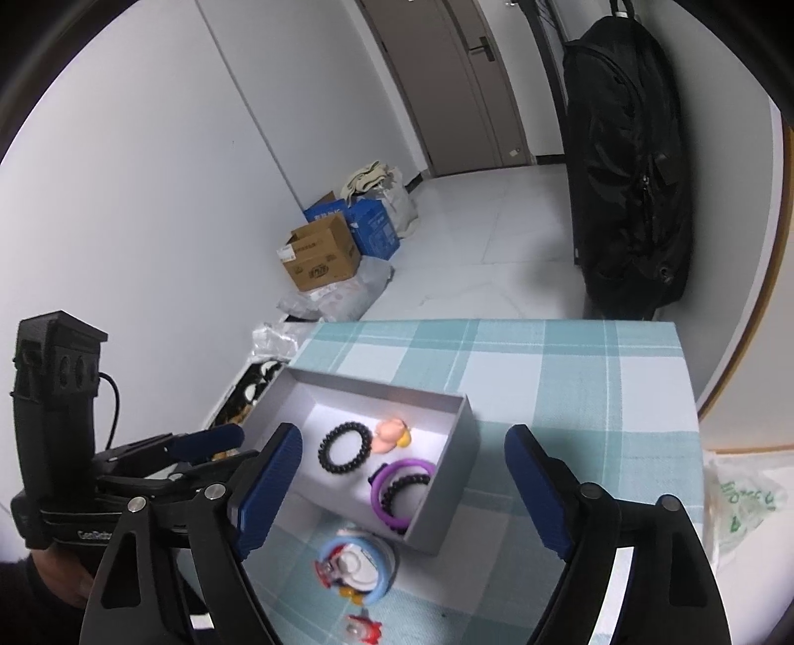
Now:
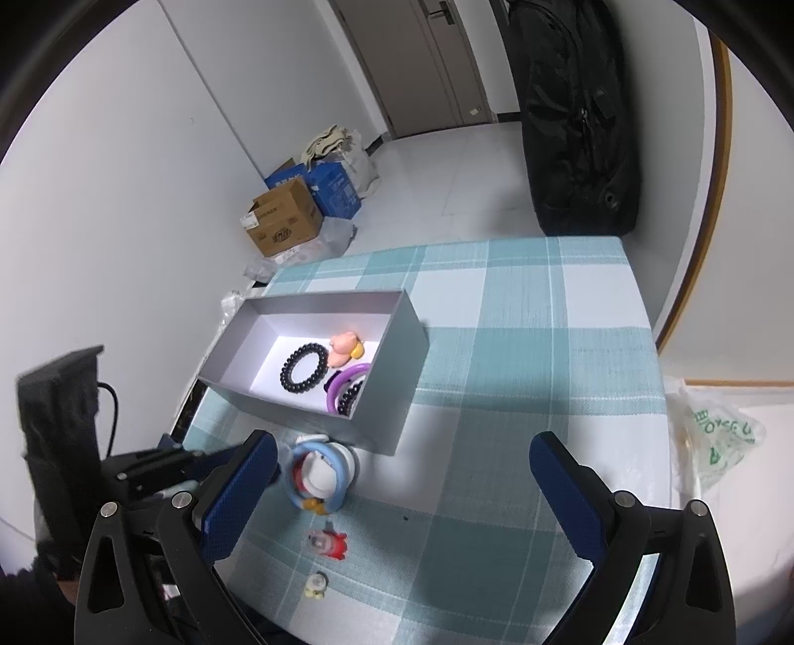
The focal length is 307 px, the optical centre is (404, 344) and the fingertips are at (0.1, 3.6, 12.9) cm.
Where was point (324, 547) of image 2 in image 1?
[359, 634]
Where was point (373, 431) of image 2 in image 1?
[424, 543]
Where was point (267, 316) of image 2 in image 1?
[306, 385]
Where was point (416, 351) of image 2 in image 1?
[468, 450]
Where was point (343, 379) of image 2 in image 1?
[389, 472]
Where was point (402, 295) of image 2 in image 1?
[464, 402]
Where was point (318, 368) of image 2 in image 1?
[360, 452]
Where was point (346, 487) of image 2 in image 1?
[386, 584]
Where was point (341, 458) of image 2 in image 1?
[382, 556]
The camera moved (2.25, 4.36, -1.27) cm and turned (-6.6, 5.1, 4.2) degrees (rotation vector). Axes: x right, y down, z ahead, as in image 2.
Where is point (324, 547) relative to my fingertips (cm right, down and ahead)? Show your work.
In image 1: (359, 634)
Lens distortion: too large to triangulate
Estimated depth ≈ 15.7 cm
Right of the camera ≈ -5.0 cm
Down from the camera ≈ 12.7 cm
Offset = (right, down, depth) − fingertips = (-5.0, 12.7, 15.7) − (0.1, 3.6, 12.9) = (-5.1, 9.1, 2.8) cm
Between the fingers? no
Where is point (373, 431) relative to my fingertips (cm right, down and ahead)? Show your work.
In image 1: (424, 543)
Lens distortion: too large to triangulate
Estimated depth ≈ 17.3 cm
Right of the camera ≈ -1.8 cm
Down from the camera ≈ 5.1 cm
Offset = (right, down, depth) − fingertips = (-1.8, 5.1, 17.3) − (0.1, 3.6, 12.9) = (-1.9, 1.5, 4.4) cm
Between the fingers? no
